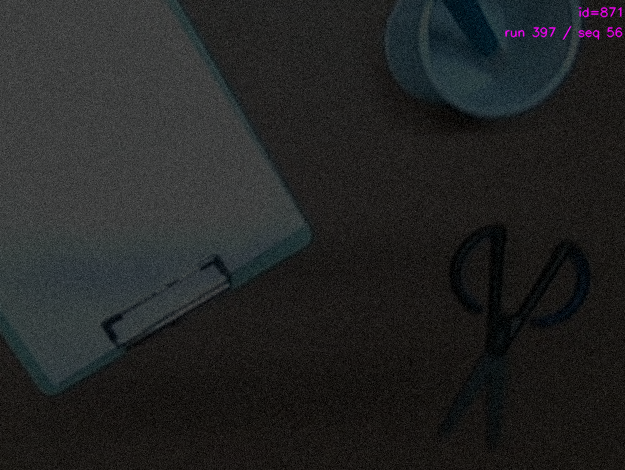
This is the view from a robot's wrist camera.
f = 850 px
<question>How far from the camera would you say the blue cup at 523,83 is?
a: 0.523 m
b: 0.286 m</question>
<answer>a</answer>
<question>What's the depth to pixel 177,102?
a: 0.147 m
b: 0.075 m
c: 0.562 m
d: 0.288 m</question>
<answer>c</answer>
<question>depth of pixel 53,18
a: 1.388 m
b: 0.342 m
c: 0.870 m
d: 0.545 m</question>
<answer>d</answer>
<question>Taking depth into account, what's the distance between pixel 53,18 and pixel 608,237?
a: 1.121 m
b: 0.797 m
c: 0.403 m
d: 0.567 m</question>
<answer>c</answer>
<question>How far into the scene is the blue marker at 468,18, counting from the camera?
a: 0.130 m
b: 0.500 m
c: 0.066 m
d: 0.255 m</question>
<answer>b</answer>
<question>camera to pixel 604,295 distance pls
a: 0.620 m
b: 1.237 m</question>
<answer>a</answer>
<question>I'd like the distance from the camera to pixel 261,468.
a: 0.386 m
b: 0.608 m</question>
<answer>b</answer>
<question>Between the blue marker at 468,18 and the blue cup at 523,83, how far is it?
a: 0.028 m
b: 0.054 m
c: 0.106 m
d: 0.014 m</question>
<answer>b</answer>
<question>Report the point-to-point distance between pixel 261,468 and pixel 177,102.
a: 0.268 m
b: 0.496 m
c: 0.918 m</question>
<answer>a</answer>
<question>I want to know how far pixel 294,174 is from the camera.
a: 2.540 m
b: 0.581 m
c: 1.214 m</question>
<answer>b</answer>
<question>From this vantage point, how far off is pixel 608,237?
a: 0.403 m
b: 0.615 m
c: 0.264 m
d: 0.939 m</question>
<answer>b</answer>
